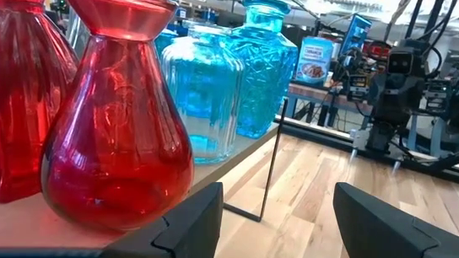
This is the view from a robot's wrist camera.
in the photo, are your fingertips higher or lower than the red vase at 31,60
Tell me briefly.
In the photo, the fingertips appear lower than the red vase at 31,60.
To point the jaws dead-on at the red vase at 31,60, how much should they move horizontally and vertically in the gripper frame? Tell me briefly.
That's 11.6 cm to the left and 5.0 cm up.
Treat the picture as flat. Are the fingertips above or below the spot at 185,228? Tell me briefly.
In the picture, the fingertips are above the spot at 185,228.
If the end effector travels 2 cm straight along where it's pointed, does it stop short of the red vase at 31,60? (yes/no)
yes
